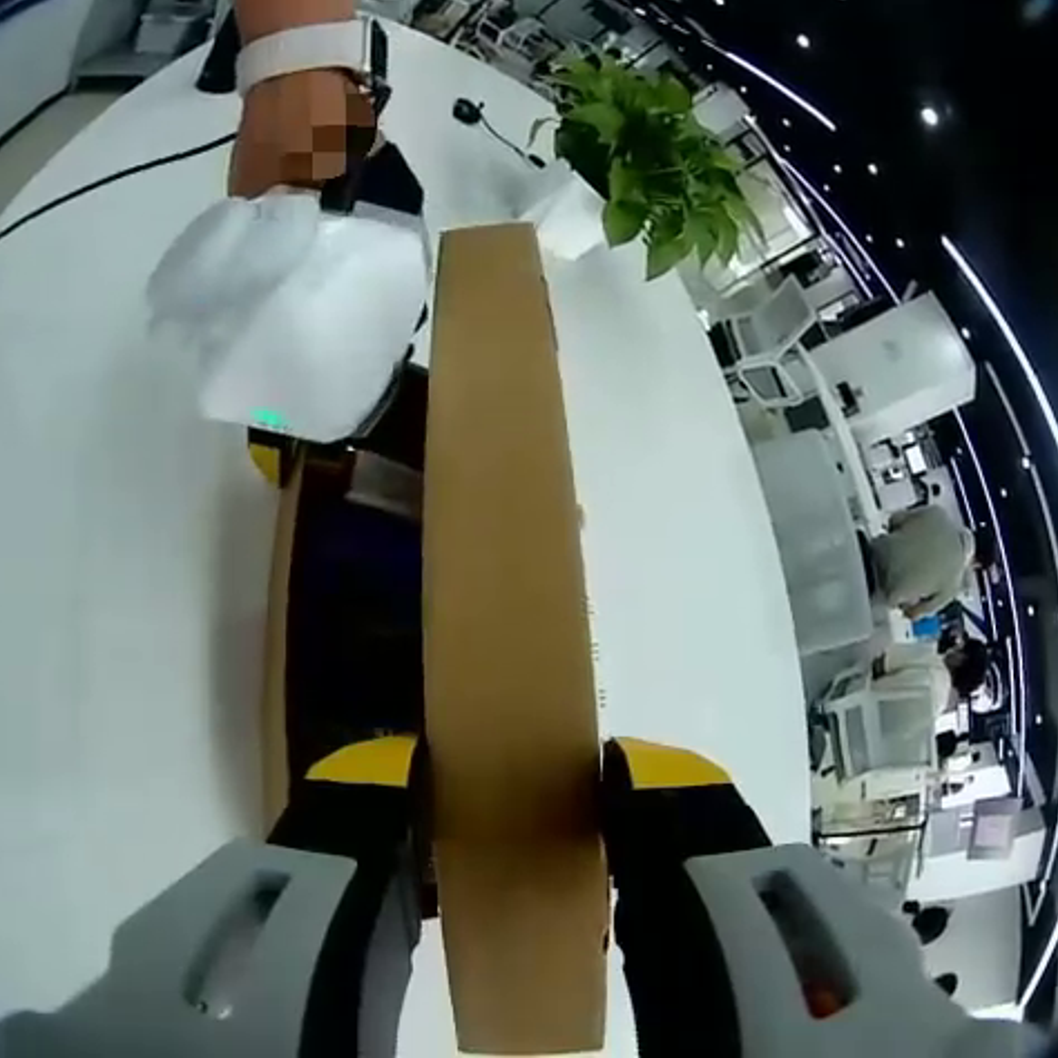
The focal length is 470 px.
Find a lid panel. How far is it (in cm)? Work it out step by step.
Position in the image: (510, 568)
Edges: (424, 645), (589, 635)
Size in the image = sqrt((589 - 424)**2 + (645 - 635)**2) = 165 px
Real size ~ 4.1 cm
Distance from the camera = focal length * real size / size in the image = 470 * 4.1 / 165 = 11.7 cm
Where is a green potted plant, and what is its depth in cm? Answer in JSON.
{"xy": [655, 177], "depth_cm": 42.7}
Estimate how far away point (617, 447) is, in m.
0.524
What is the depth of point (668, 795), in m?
0.077
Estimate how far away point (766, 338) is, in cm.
192.1
